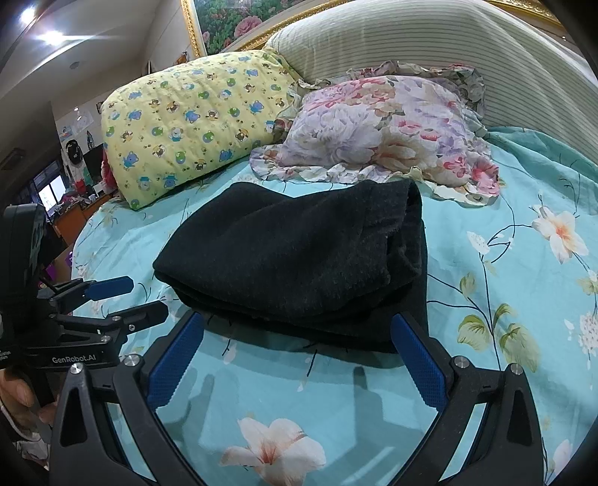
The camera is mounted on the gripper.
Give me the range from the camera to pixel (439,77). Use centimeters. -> around 27.1 cm
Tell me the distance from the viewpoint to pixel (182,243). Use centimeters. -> around 19.8 cm
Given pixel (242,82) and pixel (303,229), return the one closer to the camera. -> pixel (303,229)
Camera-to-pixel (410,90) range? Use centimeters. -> around 29.4 cm
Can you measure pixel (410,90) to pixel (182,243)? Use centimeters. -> around 41.5 cm
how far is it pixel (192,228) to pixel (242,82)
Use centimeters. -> around 44.5 cm
